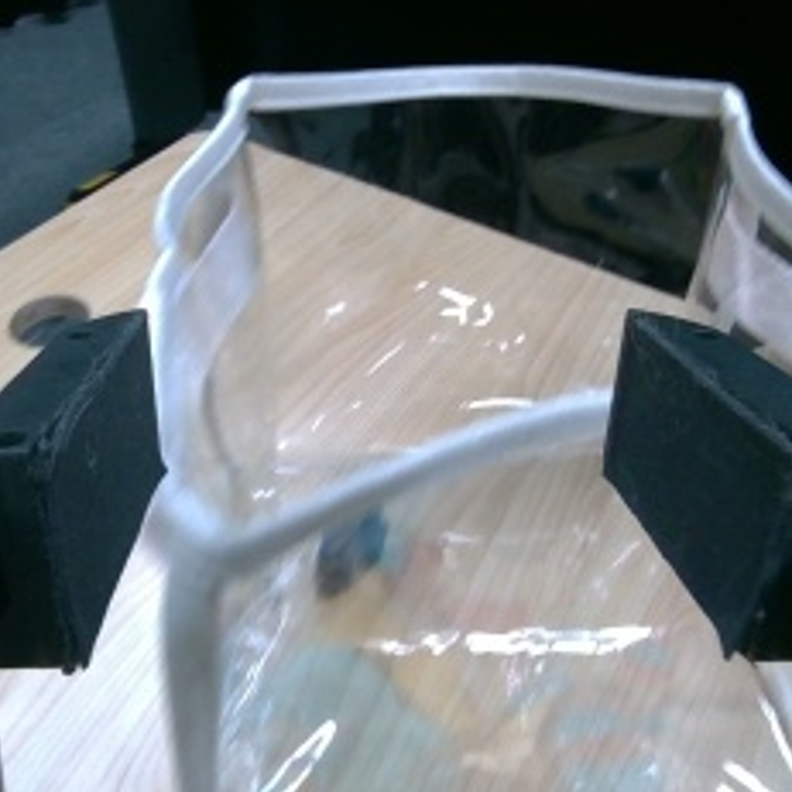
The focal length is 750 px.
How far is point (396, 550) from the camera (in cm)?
35.8
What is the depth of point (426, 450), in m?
0.136
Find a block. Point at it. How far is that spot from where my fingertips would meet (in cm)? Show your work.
Where the fingertips would meet: pixel (375, 359), depth ~ 10.8 cm
Block: pixel (354, 550), depth ~ 35.7 cm
Forward = object depth - fingertip depth = 35.7 - 10.8 = 24.9 cm
Right of the fingertips ~ 0.1 cm
Down from the fingertips ~ 8.0 cm
Distance = sqrt(forward**2 + right**2 + down**2) = sqrt(24.9**2 + 0.1**2 + 8.0**2) = 26.2 cm
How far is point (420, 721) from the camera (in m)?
0.304
